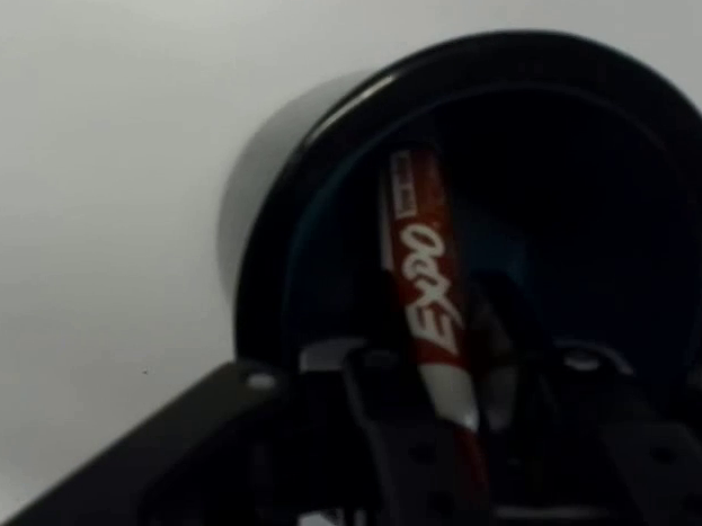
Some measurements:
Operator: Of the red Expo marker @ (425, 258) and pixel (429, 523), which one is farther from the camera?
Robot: the red Expo marker @ (425, 258)
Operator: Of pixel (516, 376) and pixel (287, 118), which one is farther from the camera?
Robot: pixel (287, 118)
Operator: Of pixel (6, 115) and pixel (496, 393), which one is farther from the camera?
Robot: pixel (6, 115)
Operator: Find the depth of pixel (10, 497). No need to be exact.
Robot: 24 cm
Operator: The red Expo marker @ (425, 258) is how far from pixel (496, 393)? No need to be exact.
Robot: 4 cm
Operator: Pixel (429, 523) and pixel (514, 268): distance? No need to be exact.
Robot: 16 cm
